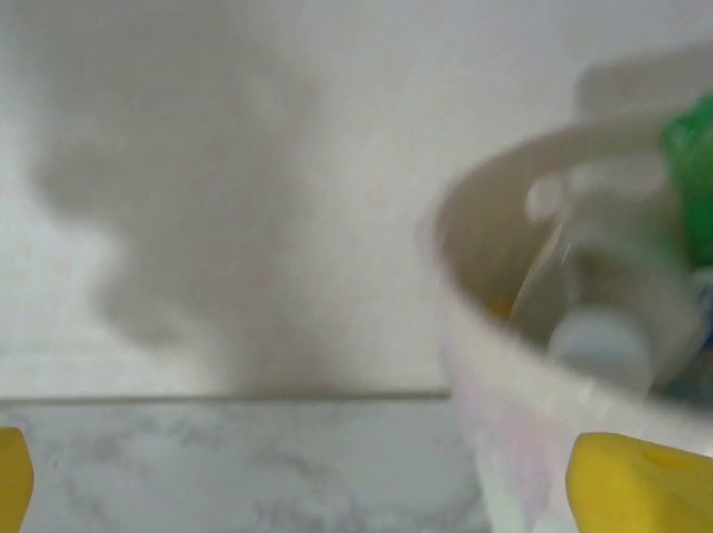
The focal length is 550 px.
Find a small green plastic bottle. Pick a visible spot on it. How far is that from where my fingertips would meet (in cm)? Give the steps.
Where the fingertips would meet: pixel (299, 459), depth ~ 9.3 cm
Small green plastic bottle: pixel (702, 140), depth ~ 29.1 cm
Ahead = object depth - fingertip depth = 29.1 - 9.3 = 19.8 cm
Right of the fingertips ~ 21.8 cm
Down from the fingertips ~ -9.4 cm
Straight-line distance = sqrt(ahead**2 + right**2 + down**2) = sqrt(19.8**2 + 21.8**2 + (-9.4)**2) = 30.9 cm
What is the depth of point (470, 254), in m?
0.31
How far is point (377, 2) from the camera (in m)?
0.39
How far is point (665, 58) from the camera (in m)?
0.38
